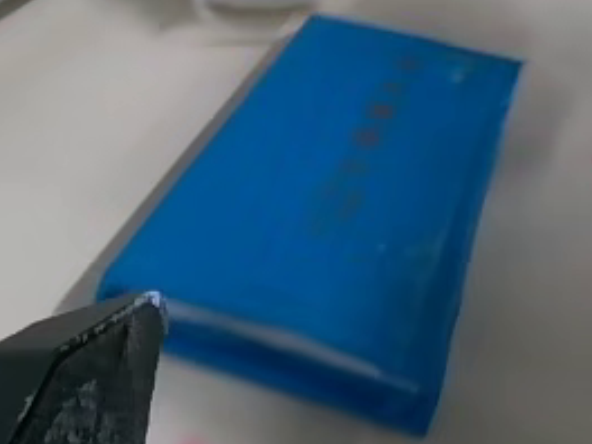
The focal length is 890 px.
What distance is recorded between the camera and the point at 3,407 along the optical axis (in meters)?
0.07

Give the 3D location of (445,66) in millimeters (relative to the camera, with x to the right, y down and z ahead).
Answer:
(53, -55, 311)

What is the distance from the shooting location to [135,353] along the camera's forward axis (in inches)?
3.73

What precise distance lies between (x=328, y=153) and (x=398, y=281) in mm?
56

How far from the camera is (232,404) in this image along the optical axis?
0.22 meters

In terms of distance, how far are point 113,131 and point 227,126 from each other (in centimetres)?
4.5

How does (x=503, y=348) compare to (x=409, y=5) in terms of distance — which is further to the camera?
(x=409, y=5)

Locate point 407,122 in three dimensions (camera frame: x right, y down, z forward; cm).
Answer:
(3.5, -3.2, 27.9)

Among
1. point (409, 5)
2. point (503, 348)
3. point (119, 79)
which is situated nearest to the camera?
point (503, 348)

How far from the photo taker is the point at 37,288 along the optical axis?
23.4 centimetres

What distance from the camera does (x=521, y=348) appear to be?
0.24 metres

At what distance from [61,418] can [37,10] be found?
303 millimetres

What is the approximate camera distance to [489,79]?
30.6 cm

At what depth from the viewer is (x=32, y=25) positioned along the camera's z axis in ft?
1.12

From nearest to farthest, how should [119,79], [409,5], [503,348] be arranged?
[503,348] → [119,79] → [409,5]

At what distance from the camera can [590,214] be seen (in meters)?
0.29

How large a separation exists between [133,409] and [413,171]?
17.5cm

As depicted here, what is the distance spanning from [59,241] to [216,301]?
0.06 meters

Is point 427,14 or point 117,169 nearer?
point 117,169

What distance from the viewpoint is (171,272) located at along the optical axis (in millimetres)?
215

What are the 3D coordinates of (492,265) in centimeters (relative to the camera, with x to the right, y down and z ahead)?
(6.0, 1.3, 26.6)

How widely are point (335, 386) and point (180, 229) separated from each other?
5.8cm

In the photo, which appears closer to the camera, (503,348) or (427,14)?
(503,348)
